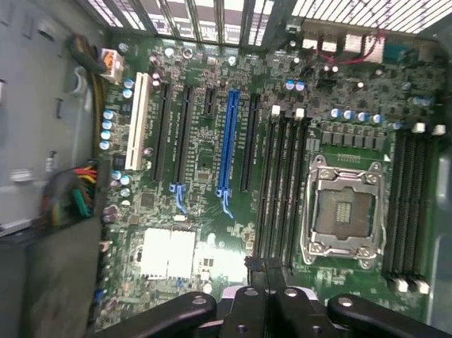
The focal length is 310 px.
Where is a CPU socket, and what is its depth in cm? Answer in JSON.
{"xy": [342, 226], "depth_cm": 29.4}
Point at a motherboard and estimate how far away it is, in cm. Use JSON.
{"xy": [286, 155], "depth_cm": 29.2}
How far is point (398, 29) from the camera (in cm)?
26.2
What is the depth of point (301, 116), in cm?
27.6
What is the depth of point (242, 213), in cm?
29.0
